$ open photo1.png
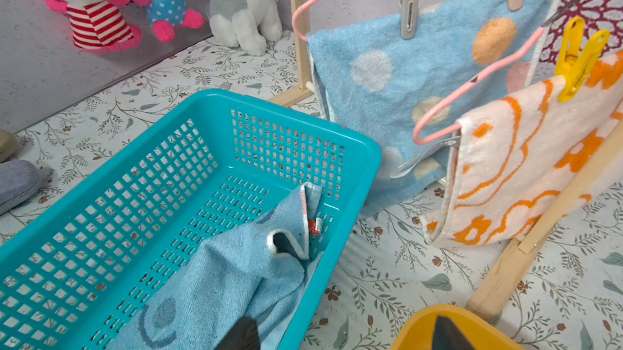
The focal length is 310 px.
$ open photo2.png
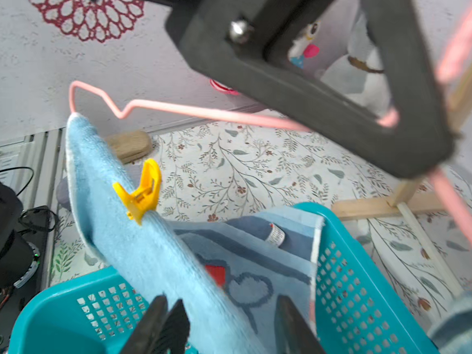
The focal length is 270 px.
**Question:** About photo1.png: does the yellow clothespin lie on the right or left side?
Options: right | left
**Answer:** right

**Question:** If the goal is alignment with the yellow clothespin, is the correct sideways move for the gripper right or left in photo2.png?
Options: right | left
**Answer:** left

